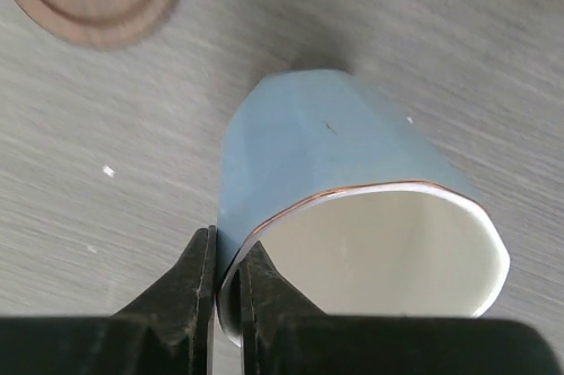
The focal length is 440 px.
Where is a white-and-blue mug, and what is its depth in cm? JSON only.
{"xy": [359, 212], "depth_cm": 18.8}
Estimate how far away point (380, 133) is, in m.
0.142
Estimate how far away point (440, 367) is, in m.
0.031
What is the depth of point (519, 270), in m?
0.292
